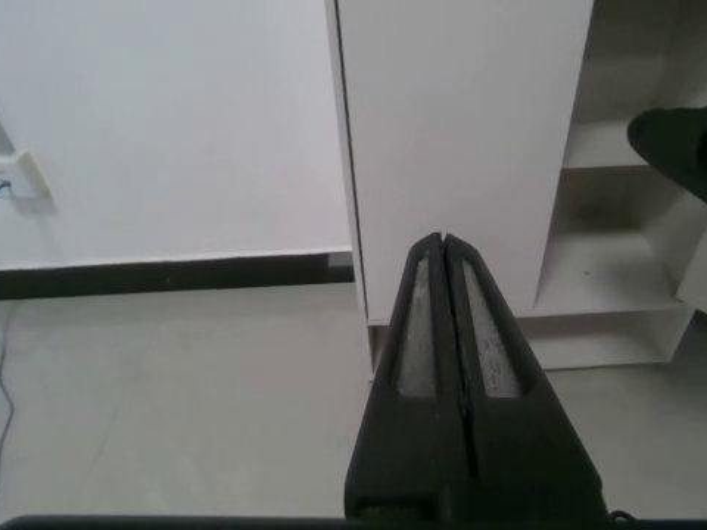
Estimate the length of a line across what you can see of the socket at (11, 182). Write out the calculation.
True size ≈ 5.7 cm
Edge pixels: (8, 156), (14, 197)
Apparent size = √((14 - 8)² + (197 - 156)²) = 41 px
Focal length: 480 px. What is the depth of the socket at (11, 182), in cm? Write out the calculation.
Depth = focal length · true size / apparent size = 480 · 5.7 / 41 = 66.7 cm
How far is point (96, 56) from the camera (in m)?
0.584
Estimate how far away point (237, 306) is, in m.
0.756
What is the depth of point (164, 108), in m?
0.623
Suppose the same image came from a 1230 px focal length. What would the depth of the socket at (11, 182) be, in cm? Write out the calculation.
Depth = focal length · true size / apparent size = 1230 · 5.7 / 41 = 171.0 cm
